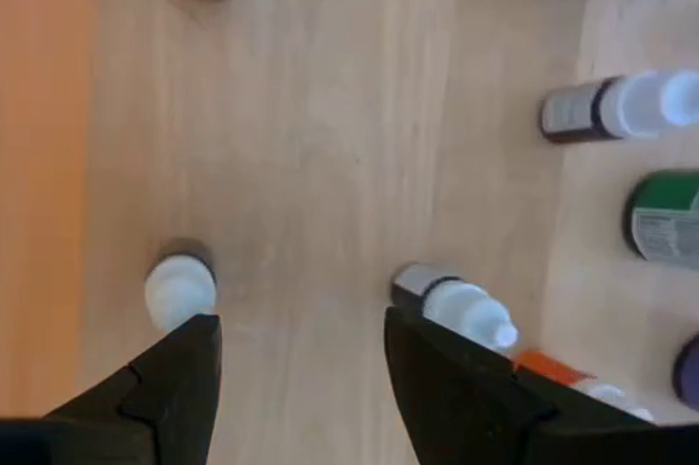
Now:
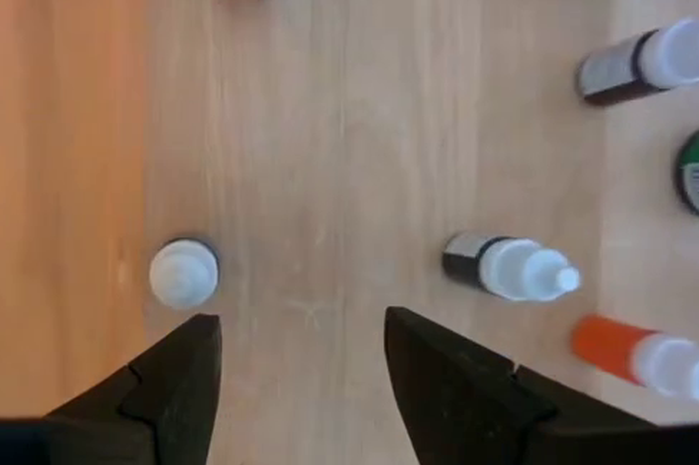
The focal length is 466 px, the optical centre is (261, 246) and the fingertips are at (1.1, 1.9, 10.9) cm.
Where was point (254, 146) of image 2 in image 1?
[205, 161]
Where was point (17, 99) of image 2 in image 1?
out of view
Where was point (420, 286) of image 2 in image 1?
[367, 316]
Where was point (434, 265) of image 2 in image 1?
[383, 295]
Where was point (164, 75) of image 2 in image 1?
[109, 77]
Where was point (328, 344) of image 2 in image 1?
[271, 369]
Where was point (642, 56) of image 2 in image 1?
[602, 103]
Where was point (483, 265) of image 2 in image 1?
[428, 305]
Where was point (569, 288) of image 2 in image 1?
[507, 343]
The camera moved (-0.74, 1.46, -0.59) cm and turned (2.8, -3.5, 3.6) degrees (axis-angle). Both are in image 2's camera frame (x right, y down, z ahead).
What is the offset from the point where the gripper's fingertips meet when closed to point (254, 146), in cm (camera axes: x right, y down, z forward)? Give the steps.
Match in image 1: (205, 161)
Lens distortion: small
Without the rotation = (205, 161) rotated by (-2.8, 3.5, -3.6) degrees = (230, 187)
Parallax in y = 187 - 146 = 41 px
Pixels from centre = 187 - 246 = -59 px
Depth = (focal length × move down - pixels from centre × move ahead) / parallax = (466 × 1.46 - (-59) × (-0.59)) / 41 = (680.36 - 34.81) / 41 = 645.55 / 41 = 15.7 cm
Right of the camera = (x - centre x) × depth / focal length = (254 - 261) × 15.7 / 466 = -0.2 cm
Down from the camera = (y - centre y) × depth / focal length = (146 - 246) × 15.7 / 466 = -3.4 cm
Offset = (right, down, depth) - fingertips = (-0.2, -3.4, 15.7) - (1.1, 1.9, 10.9) = (-1.3, -5.3, 4.8) cm
Would the fingertips close on that exact spot? no
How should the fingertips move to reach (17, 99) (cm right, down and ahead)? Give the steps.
Match in image 1: out of view, so can't triangulate
Depth ≈ 14.1 cm
Right of the camera = (x - centre x) × depth / focal length = (17 - 261) × 14.1 / 466 = -7.4 cm
Down from the camera = (y - centre y) × depth / focal length = (99 - 246) × 14.1 / 466 = -4.4 cm
Offset = (right, down, depth) - fingertips = (-7.4, -4.4, 14.1) - (1.1, 1.9, 10.9) = (-8.5, -6.3, 3.2) cm
Would the fingertips close on that exact spot? no
